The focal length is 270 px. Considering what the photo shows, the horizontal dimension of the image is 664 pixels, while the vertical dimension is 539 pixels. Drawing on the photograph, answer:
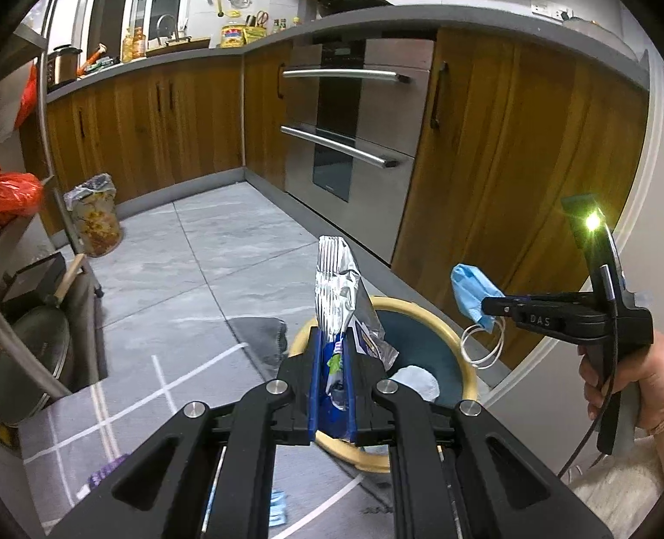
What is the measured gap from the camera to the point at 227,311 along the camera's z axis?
69.5cm

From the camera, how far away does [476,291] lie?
0.833 ft

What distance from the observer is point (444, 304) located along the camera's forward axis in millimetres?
608

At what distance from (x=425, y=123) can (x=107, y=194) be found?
113.7 cm

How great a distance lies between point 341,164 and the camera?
28.83 inches

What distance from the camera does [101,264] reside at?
0.784m

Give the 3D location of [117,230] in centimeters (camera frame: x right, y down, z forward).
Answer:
(-94.2, -17.3, 87.3)

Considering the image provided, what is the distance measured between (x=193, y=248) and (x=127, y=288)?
303 millimetres

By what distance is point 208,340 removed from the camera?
1.172 feet

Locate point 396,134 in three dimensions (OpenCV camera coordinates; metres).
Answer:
(0.149, -0.312, 0.544)

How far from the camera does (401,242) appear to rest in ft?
2.176

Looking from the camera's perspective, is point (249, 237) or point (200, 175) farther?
point (200, 175)

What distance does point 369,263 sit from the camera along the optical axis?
80.3 centimetres

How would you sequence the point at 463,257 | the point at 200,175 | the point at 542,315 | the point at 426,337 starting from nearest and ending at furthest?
1. the point at 542,315
2. the point at 426,337
3. the point at 463,257
4. the point at 200,175

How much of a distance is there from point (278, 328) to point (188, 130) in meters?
1.138

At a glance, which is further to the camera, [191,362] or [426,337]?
[426,337]

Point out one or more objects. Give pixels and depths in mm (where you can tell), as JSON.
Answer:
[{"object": "mask", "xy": [472, 295], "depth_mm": 258}, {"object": "lined waste basket", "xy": [95, 217]}, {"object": "steel oven", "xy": [345, 132], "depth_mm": 668}]

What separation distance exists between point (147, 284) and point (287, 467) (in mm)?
782
